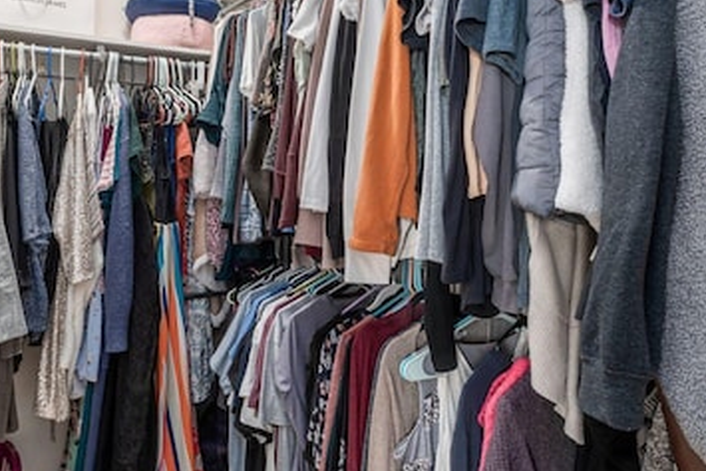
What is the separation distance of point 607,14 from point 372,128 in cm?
45

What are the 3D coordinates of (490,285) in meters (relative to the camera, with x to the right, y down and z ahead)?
(0.22, 0.08, 0.97)

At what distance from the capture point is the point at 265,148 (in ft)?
4.66

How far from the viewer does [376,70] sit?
1075mm

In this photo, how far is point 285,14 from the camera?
139 cm

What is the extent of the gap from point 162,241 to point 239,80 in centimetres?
62

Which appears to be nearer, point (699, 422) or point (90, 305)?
point (699, 422)

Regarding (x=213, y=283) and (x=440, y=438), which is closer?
(x=440, y=438)

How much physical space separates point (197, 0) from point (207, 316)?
4.04 feet

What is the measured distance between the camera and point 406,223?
3.60 ft

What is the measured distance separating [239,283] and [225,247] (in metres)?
0.20

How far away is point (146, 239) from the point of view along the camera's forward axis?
5.37 ft

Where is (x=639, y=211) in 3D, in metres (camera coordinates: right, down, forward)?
(0.31, -0.03, 0.66)

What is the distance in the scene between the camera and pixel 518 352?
1.13 m

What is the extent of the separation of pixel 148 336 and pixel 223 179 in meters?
0.57

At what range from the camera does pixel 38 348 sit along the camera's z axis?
1840mm

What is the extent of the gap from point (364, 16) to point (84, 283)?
1.17m

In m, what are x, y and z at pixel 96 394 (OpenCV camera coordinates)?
(-0.84, 0.51, 1.63)

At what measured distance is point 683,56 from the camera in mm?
671

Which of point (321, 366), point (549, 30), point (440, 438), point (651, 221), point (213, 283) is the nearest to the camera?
point (651, 221)

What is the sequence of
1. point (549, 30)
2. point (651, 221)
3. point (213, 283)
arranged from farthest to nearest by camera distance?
1. point (213, 283)
2. point (549, 30)
3. point (651, 221)

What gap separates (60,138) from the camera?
1546mm

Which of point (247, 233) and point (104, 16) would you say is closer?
point (247, 233)
